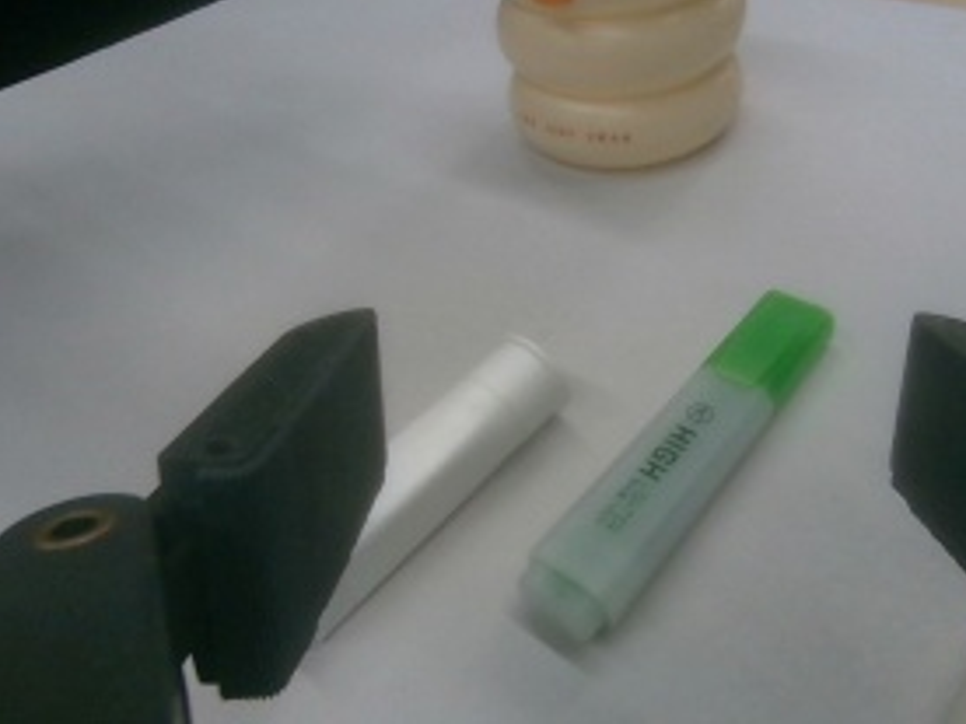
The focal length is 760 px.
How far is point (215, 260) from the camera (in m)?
0.303
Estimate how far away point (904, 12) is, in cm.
41.3
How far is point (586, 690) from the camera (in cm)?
16.4
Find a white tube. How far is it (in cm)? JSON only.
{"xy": [449, 456], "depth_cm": 19.2}
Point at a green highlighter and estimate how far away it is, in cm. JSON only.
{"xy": [677, 456], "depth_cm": 19.1}
